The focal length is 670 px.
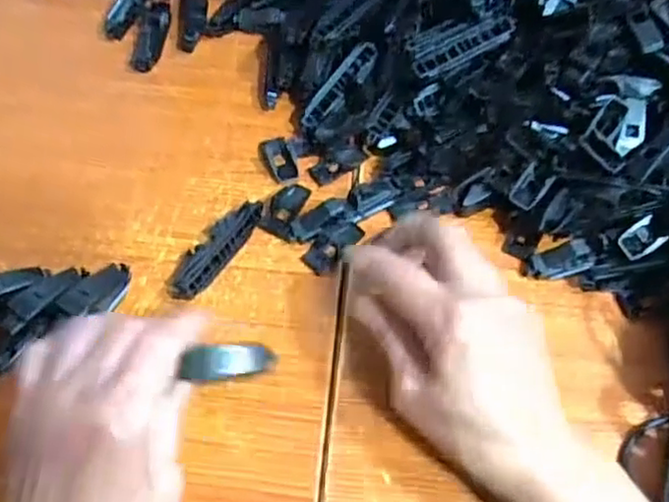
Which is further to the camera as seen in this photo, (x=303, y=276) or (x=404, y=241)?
(x=303, y=276)

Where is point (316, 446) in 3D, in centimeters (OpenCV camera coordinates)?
(-1.0, 10.4, 35.7)

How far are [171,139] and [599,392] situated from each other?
1.072 ft

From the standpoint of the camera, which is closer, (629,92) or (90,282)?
(90,282)

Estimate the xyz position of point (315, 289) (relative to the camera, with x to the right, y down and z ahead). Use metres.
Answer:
(-0.012, 0.024, 0.413)

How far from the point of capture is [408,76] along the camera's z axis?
1.542 feet

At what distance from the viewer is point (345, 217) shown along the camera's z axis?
1.420 feet

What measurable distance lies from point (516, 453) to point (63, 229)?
30.9cm

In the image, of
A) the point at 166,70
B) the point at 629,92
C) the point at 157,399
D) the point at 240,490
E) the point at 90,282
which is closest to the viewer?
the point at 157,399

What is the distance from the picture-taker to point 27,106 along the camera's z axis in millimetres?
507

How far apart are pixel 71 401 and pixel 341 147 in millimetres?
255

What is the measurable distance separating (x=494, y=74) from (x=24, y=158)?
332 mm

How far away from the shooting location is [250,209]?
16.79 inches

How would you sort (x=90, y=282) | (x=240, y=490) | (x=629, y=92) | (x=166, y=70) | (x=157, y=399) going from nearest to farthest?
1. (x=157, y=399)
2. (x=240, y=490)
3. (x=90, y=282)
4. (x=629, y=92)
5. (x=166, y=70)

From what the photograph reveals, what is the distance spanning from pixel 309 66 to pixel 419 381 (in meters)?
0.254

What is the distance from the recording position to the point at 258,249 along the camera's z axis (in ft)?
1.395

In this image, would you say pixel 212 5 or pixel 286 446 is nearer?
pixel 286 446

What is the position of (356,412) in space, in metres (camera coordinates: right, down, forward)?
(0.012, 0.088, 0.367)

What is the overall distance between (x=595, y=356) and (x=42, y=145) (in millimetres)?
398

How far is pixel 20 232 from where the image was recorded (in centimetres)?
43.3

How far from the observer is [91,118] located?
0.500 m

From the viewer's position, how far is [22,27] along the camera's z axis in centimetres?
55.9

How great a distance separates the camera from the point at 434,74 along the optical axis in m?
0.463
